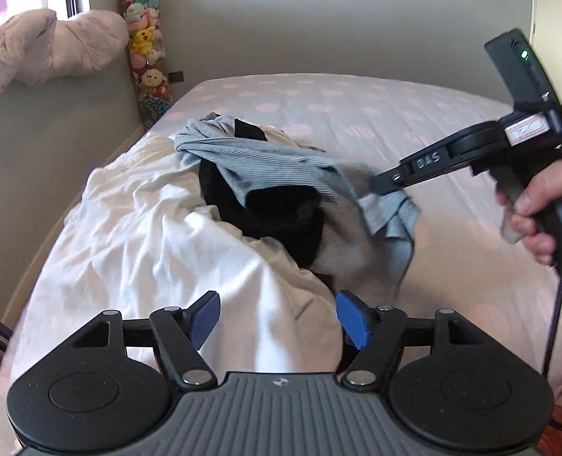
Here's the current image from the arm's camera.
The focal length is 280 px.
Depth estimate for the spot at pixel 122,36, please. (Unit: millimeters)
1129mm

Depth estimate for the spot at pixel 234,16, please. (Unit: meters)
1.465m

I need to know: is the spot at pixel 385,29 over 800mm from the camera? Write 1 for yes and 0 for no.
1

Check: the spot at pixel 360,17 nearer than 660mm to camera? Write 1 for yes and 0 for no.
0

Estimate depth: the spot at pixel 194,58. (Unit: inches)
65.3in

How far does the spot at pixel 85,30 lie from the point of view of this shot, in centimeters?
87.1cm

